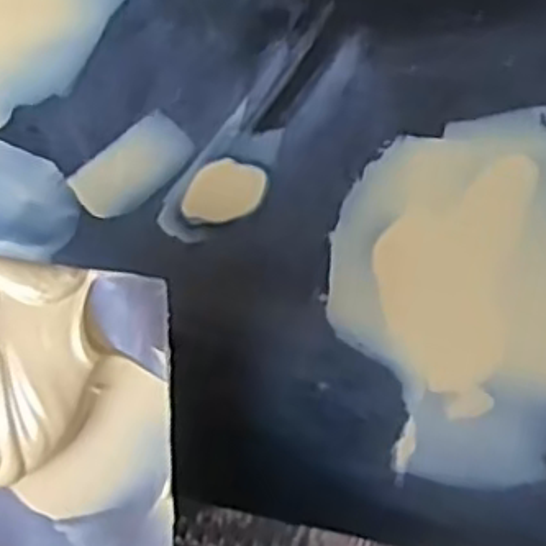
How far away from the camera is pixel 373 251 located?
1.073ft

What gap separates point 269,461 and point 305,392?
2.8cm

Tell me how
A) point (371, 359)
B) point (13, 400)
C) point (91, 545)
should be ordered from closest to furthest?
point (13, 400)
point (91, 545)
point (371, 359)

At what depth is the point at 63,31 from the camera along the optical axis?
1.129 feet

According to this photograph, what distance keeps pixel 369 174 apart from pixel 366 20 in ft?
0.220

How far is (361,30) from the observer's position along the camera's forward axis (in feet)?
1.168

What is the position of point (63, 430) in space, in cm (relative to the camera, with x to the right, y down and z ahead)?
(-5.6, 4.2, 24.5)

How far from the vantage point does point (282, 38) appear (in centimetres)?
34.9

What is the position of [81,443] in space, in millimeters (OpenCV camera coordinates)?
(-53, 47, 255)

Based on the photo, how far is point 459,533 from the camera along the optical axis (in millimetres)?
326

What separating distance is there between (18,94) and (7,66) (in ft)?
0.045

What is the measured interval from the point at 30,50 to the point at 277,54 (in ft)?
0.315

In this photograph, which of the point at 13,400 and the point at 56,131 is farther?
the point at 56,131

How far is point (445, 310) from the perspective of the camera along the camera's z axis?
0.324 m

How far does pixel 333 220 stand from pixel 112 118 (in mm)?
89

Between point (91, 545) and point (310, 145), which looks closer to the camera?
point (91, 545)

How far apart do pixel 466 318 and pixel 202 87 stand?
12.6 cm

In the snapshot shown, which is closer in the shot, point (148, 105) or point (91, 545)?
point (91, 545)

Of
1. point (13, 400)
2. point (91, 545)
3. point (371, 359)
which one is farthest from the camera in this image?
point (371, 359)

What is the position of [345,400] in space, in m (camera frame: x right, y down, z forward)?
(0.024, 0.043, 0.320)

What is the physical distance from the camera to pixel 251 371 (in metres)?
0.319

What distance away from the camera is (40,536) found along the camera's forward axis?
26.6 centimetres

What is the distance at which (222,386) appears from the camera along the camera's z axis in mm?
318
